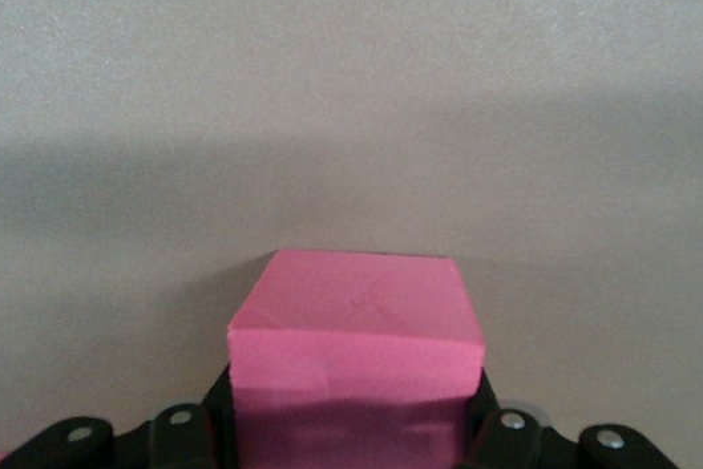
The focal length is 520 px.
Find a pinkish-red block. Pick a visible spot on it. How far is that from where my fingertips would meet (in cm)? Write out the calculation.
Where the fingertips would meet: pixel (358, 386), depth ≈ 16.4 cm
Pinkish-red block: pixel (358, 348), depth ≈ 11.6 cm
Forward = object depth − fingertip depth = 11.6 − 16.4 = -4.8 cm
Right of the fingertips ≈ 0.3 cm
Down from the fingertips ≈ -2.7 cm
Distance = √(forward² + right² + down²) = √((-4.8)² + 0.3² + (-2.7)²) = 5.5 cm
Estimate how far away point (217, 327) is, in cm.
17.8
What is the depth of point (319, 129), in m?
0.164
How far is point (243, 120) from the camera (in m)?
0.162
